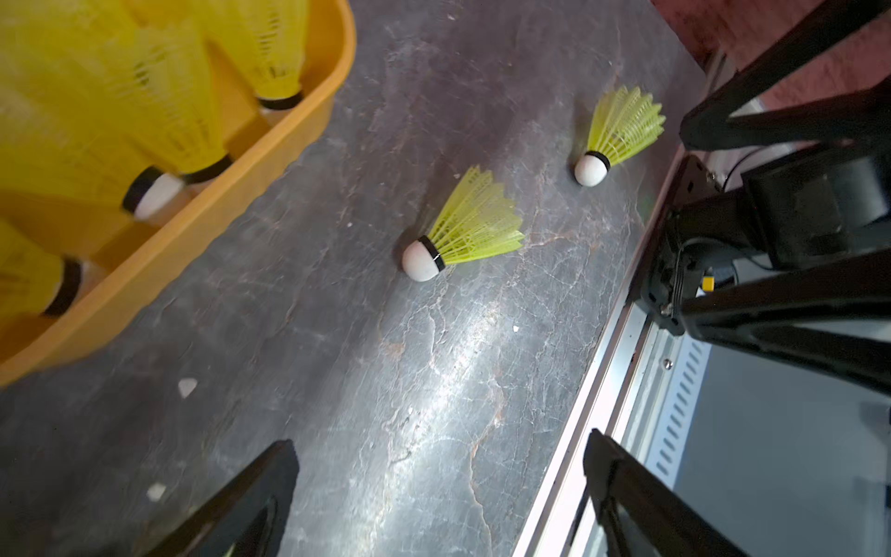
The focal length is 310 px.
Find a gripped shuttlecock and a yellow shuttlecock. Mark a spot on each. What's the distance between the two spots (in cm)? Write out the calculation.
Gripped shuttlecock: pixel (626, 122), depth ~ 27.7 cm
Yellow shuttlecock: pixel (75, 152), depth ~ 13.6 cm
Gap in the image plane ~ 33.3 cm
Depth gap = 27.7 - 13.6 = 14.1 cm
Total distance = sqrt(gap in the image plane**2 + depth gap**2) = sqrt(33.3**2 + 14.1**2) = 36.2 cm
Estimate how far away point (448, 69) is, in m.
0.269
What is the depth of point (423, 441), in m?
0.213
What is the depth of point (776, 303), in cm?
7.4
